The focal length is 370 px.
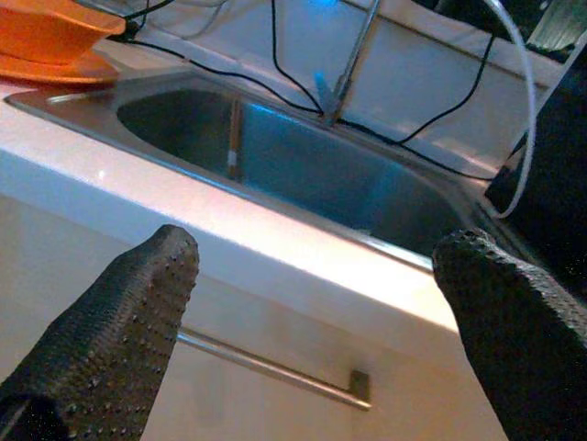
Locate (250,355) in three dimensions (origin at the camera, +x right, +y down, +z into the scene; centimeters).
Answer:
(-3.5, 11.2, 29.6)

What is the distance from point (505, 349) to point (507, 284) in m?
0.01

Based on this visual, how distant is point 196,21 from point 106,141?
499 mm

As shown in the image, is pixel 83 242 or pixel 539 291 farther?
pixel 83 242

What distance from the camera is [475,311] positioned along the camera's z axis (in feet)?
0.27

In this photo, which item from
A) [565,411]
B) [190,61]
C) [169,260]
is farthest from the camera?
[190,61]

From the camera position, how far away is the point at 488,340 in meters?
0.08

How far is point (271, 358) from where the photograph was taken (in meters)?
0.30

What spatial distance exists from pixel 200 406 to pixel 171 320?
0.32m

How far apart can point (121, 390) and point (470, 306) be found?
0.244ft

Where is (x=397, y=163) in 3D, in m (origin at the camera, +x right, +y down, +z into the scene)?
(0.186, -0.094, 0.659)

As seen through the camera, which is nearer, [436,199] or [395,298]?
[395,298]

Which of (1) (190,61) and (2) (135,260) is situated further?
(1) (190,61)

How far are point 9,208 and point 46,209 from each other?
0.133ft

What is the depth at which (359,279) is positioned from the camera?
272mm

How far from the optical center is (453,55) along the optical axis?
664 mm

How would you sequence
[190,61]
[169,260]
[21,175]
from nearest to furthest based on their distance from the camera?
[169,260] < [21,175] < [190,61]

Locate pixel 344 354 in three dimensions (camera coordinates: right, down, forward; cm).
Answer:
(4.0, 10.9, 28.9)

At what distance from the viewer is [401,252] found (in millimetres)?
338

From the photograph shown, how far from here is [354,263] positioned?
0.951 feet

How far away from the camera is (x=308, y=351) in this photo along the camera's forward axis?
291mm

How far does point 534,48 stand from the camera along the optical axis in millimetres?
641

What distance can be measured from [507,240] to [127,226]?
1.550 feet
